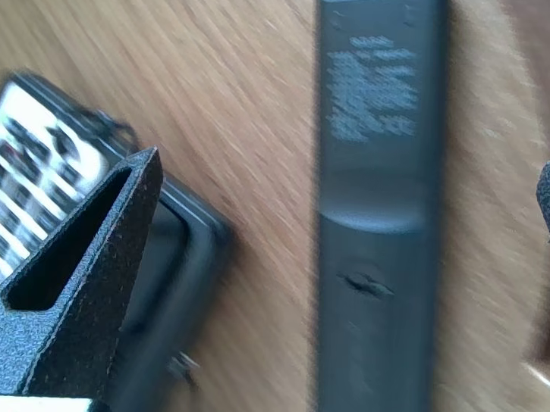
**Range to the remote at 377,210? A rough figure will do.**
Approx. 7 inches.

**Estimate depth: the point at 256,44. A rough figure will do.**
Approx. 9 inches.

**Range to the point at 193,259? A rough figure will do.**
Approx. 8 inches.

